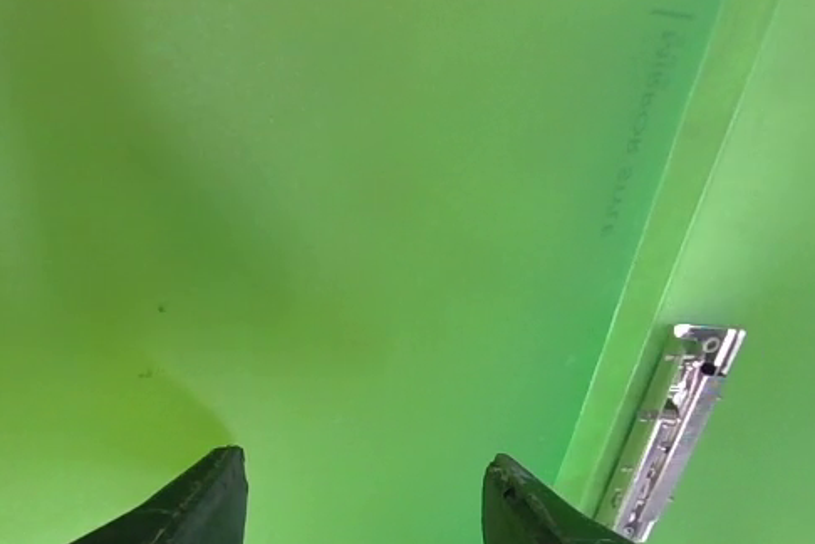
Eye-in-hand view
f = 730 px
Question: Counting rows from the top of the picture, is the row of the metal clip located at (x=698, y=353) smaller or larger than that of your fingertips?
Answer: smaller

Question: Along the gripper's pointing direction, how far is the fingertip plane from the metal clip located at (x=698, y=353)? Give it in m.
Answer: approximately 0.087 m

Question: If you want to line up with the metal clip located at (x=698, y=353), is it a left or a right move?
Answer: right

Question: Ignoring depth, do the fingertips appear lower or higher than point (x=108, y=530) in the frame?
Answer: higher

